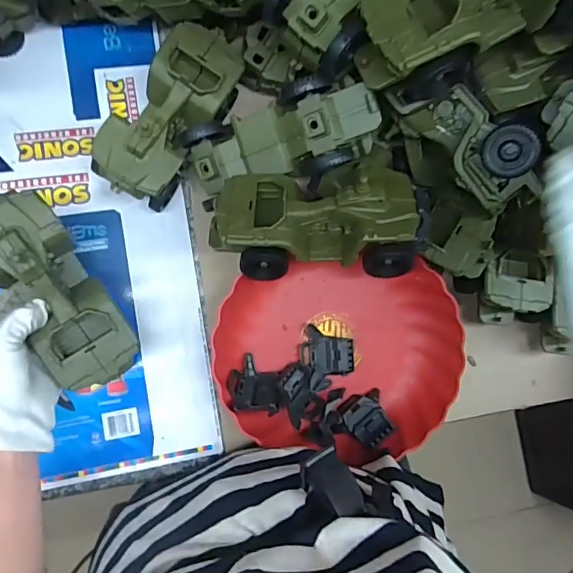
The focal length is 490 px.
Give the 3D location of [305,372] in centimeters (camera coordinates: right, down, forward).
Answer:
(1.9, 9.0, 51.3)

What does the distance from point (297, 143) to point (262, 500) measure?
0.308 meters

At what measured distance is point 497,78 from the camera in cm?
47.6

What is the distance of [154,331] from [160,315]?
0.70 inches

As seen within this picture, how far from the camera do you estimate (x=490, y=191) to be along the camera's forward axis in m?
0.450

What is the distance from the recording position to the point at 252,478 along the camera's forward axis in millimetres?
396

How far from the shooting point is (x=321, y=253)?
1.480 ft

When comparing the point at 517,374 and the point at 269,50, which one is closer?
the point at 269,50

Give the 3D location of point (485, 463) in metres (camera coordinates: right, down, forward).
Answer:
(0.570, 0.510, 1.428)

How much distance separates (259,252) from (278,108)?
137mm

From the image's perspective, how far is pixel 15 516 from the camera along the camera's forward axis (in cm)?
34.6

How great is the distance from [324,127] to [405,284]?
0.637 ft

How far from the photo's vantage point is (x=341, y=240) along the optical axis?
0.450 metres

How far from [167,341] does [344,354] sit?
0.187 m

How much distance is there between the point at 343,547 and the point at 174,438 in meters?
0.246

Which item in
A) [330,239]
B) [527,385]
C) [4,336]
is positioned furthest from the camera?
[527,385]

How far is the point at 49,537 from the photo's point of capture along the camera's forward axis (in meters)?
0.531

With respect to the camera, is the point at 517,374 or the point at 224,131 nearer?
the point at 224,131

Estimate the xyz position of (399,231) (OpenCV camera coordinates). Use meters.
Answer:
(0.093, -0.046, 0.412)

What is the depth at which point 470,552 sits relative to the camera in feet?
4.931

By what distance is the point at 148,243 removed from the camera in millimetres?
510

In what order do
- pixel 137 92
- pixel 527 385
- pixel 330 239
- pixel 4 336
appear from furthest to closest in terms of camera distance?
pixel 527 385
pixel 137 92
pixel 330 239
pixel 4 336
